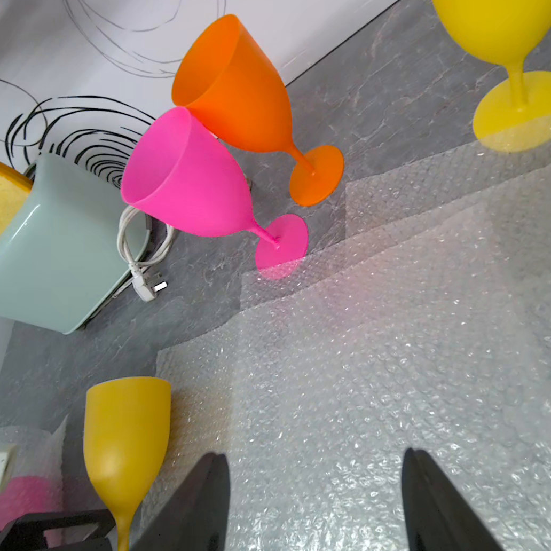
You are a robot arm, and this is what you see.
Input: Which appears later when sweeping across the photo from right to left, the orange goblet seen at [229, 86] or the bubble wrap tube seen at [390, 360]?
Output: the orange goblet
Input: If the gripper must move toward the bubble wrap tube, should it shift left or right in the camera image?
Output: right
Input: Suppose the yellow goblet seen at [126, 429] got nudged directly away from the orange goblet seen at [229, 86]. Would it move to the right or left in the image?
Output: left
